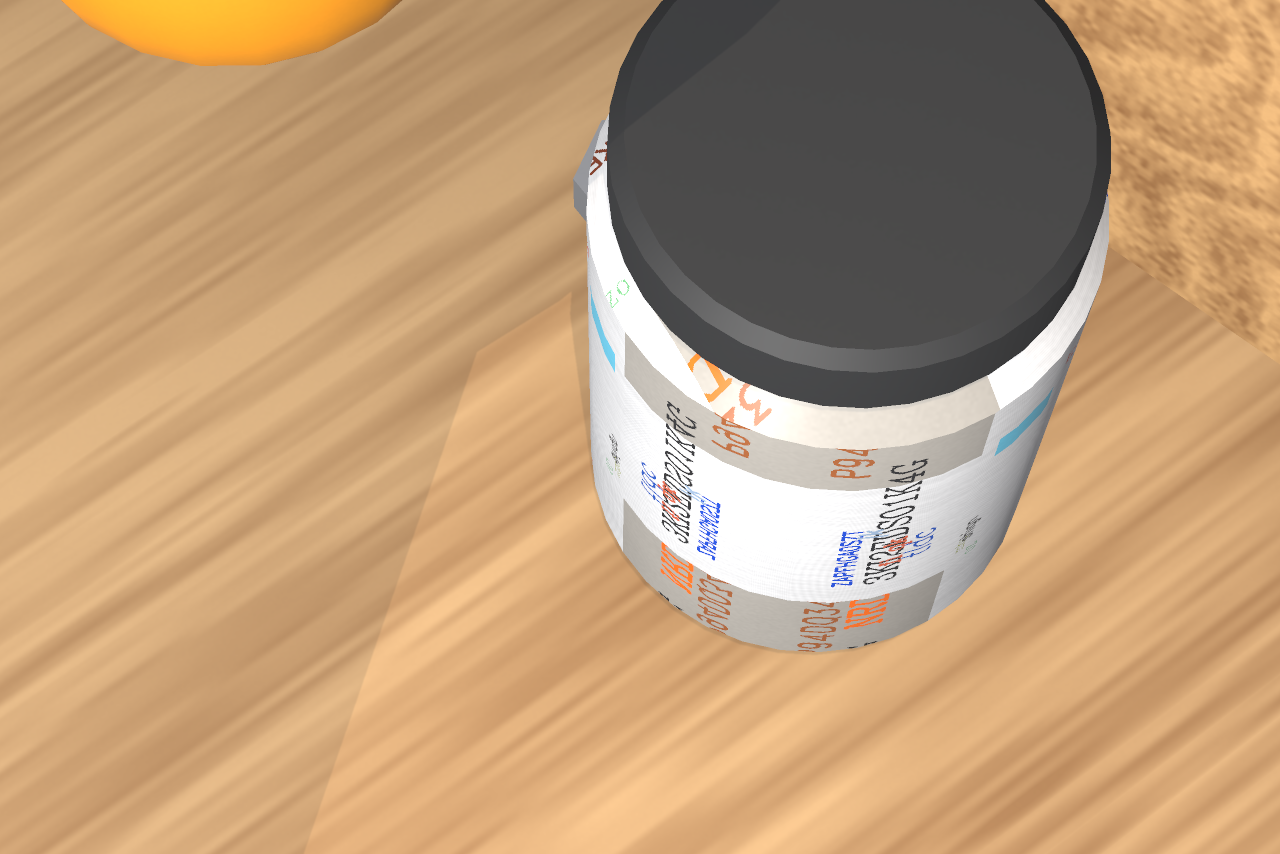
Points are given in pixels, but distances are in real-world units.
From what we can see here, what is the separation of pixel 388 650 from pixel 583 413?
4.8 cm

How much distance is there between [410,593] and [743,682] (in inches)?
2.03

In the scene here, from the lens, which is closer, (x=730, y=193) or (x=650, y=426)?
(x=730, y=193)

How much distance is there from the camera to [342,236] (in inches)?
18.11

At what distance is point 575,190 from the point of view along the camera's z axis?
1.495 ft

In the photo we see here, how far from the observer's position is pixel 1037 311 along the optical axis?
340 millimetres

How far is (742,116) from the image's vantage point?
0.347 metres

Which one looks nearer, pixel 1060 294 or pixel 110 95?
pixel 1060 294

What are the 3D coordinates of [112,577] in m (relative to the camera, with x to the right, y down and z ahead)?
(-0.079, 0.023, 0.439)

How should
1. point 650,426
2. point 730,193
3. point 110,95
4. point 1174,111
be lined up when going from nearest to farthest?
point 730,193, point 650,426, point 1174,111, point 110,95

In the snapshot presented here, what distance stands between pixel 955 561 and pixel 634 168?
93 mm

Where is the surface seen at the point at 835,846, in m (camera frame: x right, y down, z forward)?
(0.028, 0.061, 0.425)

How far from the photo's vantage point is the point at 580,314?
1.494 feet

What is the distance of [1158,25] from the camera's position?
401mm

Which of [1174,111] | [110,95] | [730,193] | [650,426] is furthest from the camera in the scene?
[110,95]

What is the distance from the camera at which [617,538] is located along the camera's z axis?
43.4 cm

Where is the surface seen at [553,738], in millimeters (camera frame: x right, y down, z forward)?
(-13, 46, 430)

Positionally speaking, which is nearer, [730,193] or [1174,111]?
[730,193]

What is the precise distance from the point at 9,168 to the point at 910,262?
0.182 metres

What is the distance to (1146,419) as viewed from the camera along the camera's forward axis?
450 mm

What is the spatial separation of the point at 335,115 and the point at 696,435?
12.8 centimetres

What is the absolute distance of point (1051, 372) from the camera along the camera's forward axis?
0.360 metres

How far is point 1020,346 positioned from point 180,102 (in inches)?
6.88
